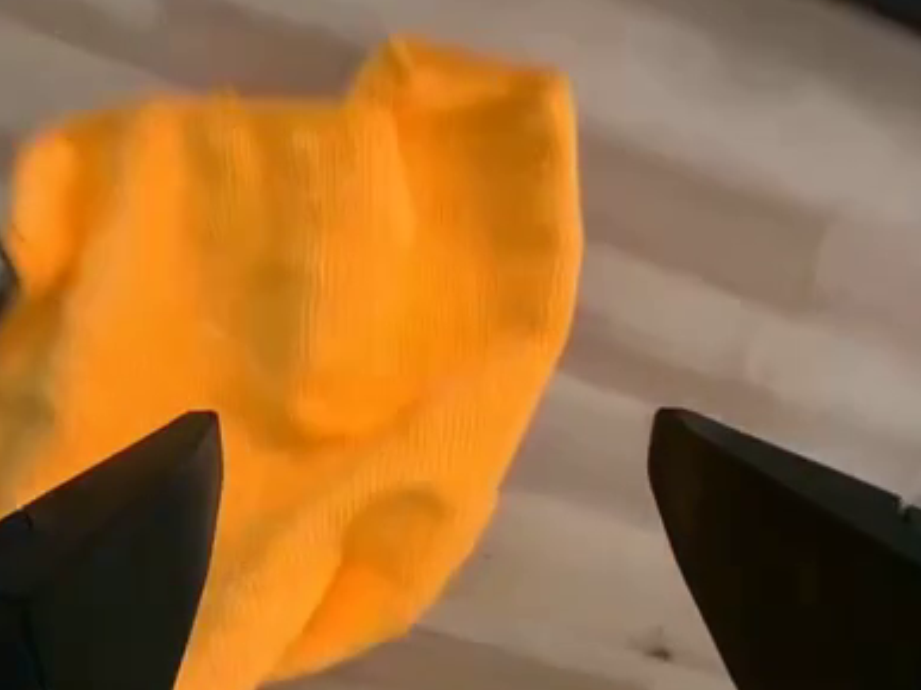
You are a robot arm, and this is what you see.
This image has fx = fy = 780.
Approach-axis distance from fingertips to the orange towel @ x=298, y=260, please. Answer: 123 mm
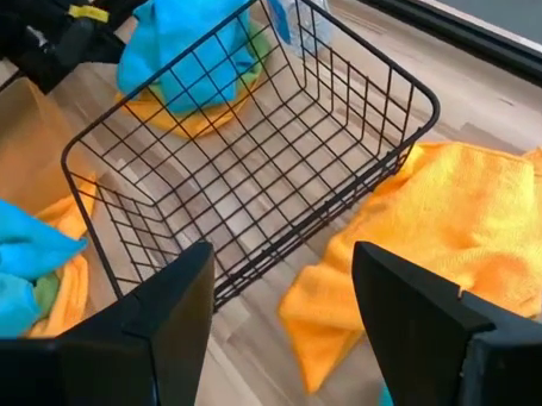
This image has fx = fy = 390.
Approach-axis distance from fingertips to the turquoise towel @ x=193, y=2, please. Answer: 415 mm
